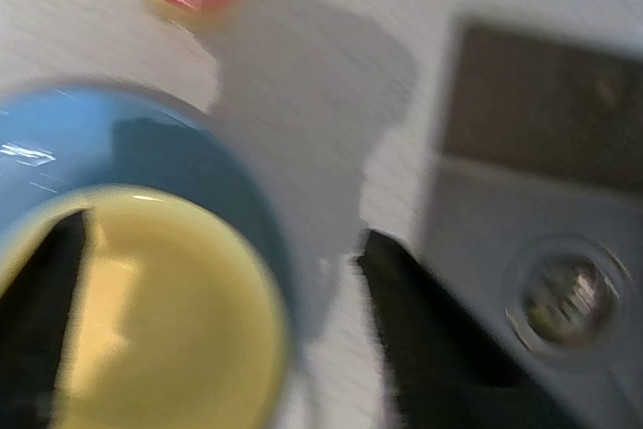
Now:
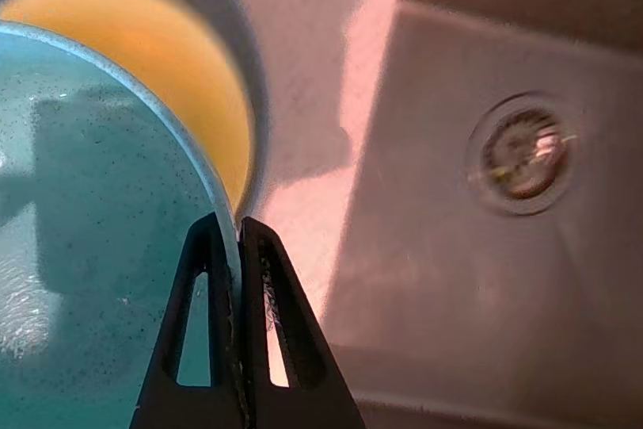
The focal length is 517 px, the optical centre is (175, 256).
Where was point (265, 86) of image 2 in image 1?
[288, 256]
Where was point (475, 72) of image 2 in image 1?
[502, 215]
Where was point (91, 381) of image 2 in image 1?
out of view
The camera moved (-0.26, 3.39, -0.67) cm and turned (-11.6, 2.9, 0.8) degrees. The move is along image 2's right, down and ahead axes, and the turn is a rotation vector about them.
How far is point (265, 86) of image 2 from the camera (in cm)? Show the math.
In image 1: (288, 256)
Lens distortion: small
Without the rotation = (288, 256) rotated by (11.6, -2.9, -0.8) degrees = (262, 149)
Disparity in y = 149 - 86 = 63 px
Pixels from centre = 149 - 256 = -107 px
Depth = (focal length × move down - pixels from centre × move ahead) / disparity = (517 × 3.39 - (-107) × (-0.67)) / 63 = (1752.63 - 71.69) / 63 = 1680.94 / 63 = 26.7 cm
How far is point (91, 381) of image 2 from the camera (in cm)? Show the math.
In image 1: out of view, so can't triangulate
Depth ≈ 16.0 cm
